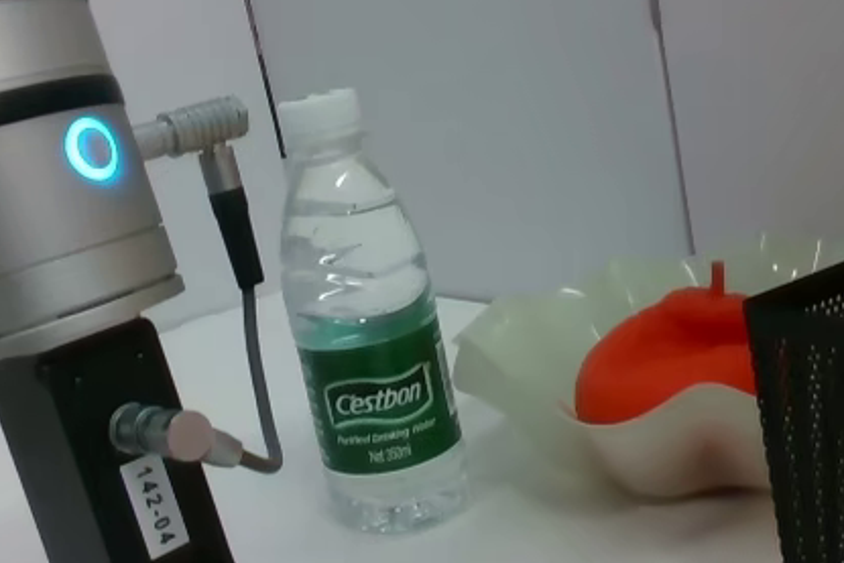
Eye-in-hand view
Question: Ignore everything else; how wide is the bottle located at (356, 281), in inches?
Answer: 2in.

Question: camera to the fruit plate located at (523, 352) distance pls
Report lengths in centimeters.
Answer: 57cm.

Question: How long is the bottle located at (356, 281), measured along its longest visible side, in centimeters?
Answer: 18cm.

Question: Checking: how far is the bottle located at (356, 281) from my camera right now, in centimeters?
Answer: 48cm.

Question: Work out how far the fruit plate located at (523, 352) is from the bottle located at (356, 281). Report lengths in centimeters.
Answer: 13cm.

